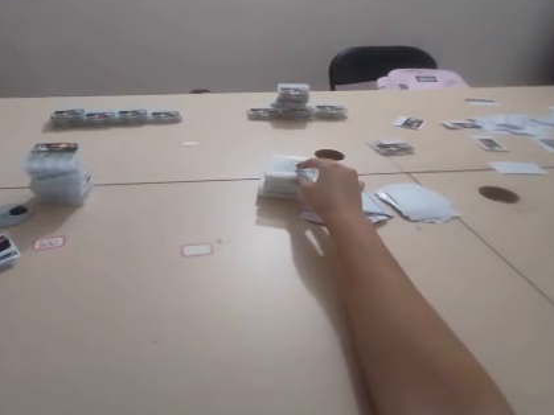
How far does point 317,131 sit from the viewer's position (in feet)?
2.888

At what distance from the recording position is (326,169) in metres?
0.525

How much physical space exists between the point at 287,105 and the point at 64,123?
1.615ft

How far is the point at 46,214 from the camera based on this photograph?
567 mm

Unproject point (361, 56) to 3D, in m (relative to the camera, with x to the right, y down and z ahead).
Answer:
(0.346, -0.800, 1.625)

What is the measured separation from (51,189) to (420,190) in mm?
546

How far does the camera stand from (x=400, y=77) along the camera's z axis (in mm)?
1603

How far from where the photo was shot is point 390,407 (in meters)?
0.346

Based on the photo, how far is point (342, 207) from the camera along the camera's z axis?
1.595ft

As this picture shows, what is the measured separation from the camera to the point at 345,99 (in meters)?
1.065

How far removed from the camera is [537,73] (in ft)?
8.063

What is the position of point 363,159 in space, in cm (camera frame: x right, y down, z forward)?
(15.4, -11.5, 77.4)

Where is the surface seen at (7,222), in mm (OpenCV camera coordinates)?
(-366, 31, 545)

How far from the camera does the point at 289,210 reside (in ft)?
1.981
